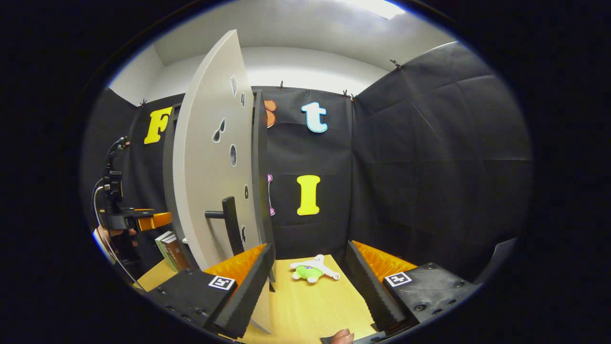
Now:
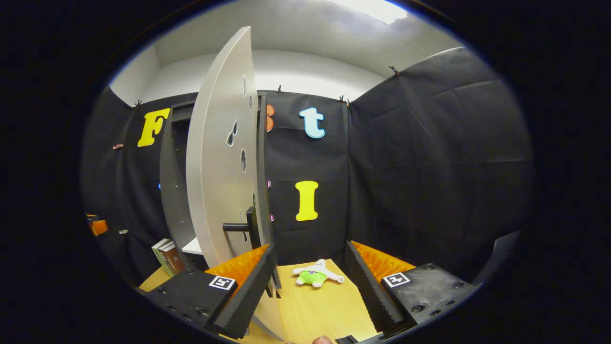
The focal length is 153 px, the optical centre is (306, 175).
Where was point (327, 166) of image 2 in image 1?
[330, 160]
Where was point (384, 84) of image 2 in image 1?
[387, 78]
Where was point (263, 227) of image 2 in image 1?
[258, 220]
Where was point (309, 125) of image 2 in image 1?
[311, 120]
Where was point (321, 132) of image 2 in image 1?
[324, 126]
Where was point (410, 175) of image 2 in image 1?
[412, 171]
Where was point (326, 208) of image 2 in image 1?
[327, 202]
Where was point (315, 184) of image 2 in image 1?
[317, 178]
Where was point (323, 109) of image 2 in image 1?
[326, 104]
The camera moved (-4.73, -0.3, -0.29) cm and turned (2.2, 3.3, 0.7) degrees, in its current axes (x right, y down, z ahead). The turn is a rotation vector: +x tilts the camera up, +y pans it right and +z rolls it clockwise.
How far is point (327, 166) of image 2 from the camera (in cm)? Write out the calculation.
In image 1: (330, 160)
Lens distortion: small
Corrected for the turn = (330, 160) rotated by (-2.2, -3.3, -0.7) degrees = (321, 166)
Disparity in x = 321 − 327 = -6 px, too small to triangulate
Depth by eye ≈ 109.8 cm
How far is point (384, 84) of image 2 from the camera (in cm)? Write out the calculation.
In image 1: (387, 78)
Lens distortion: too large to triangulate
Depth by eye ≈ 67.8 cm
